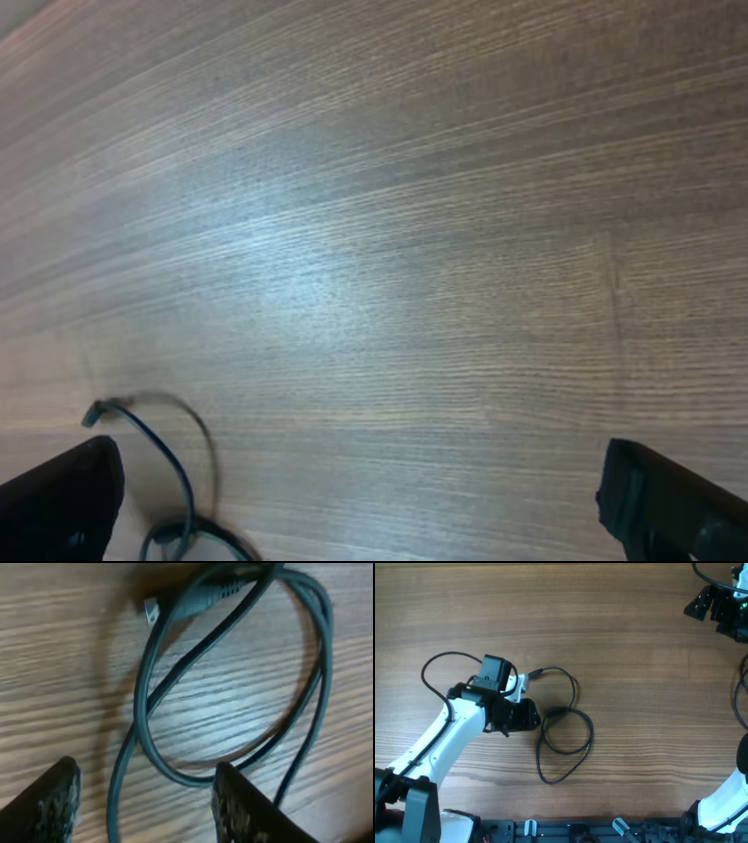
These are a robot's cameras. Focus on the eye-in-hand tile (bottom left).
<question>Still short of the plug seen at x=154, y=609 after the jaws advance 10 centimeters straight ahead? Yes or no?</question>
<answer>no</answer>
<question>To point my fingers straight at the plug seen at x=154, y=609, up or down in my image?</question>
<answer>up</answer>
